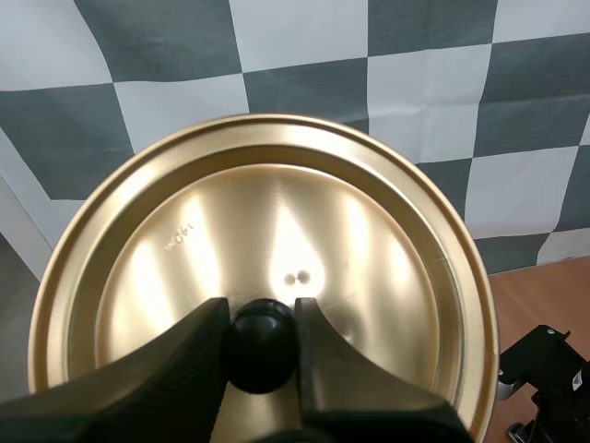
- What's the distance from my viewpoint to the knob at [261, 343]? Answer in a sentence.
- Seen from the camera, the knob at [261, 343] lies at a depth of 4.6 in.
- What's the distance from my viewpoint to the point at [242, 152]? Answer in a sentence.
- Seen from the camera, the point at [242, 152] lies at a depth of 6.1 in.
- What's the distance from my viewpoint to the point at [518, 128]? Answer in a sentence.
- Seen from the camera, the point at [518, 128] lies at a depth of 19.9 in.
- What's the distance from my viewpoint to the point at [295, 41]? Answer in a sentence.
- Seen from the camera, the point at [295, 41] lies at a depth of 16.8 in.
